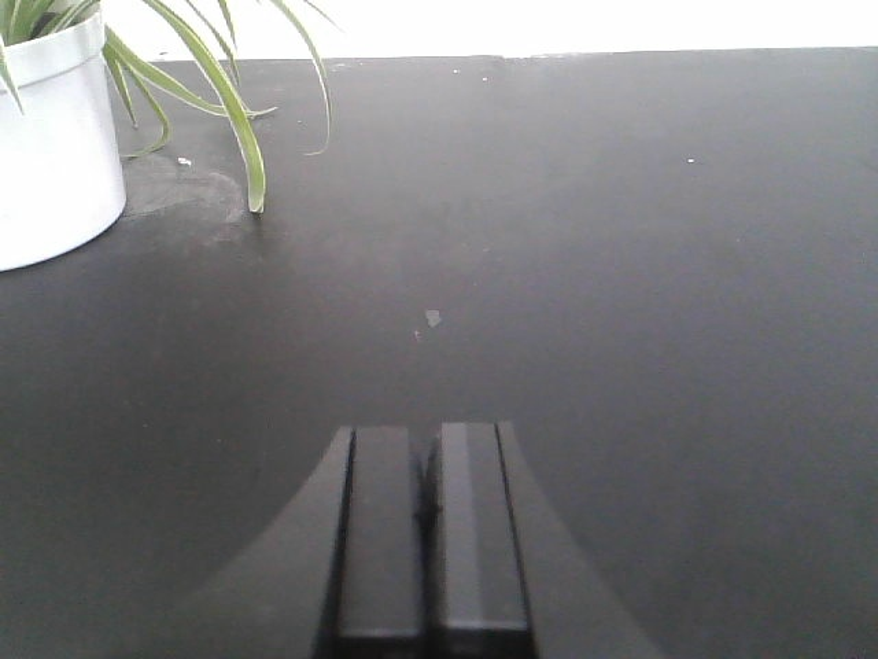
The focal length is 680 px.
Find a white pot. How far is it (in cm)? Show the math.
Position in the image: (62, 191)
Opposite edges: (62, 32), (62, 253)
Apparent span = 253 − 32 = 221 px
Physical span ≈ 12.9 cm
Distance = focal length × physical span ÷ apparent span = 680 × 12.9 ÷ 221 = 39.7 cm
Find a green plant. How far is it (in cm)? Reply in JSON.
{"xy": [126, 65], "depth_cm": 55.8}
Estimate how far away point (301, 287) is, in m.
0.389
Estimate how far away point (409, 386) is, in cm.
32.0
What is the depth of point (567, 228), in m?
0.434
